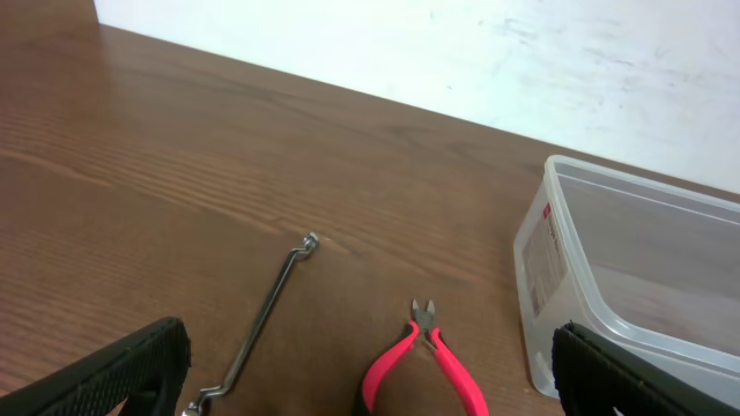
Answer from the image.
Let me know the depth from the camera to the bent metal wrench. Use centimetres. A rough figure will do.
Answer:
The depth of the bent metal wrench is 27 centimetres.
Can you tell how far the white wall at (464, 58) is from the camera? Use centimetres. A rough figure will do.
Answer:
The distance between the lens and the white wall at (464, 58) is 52 centimetres.
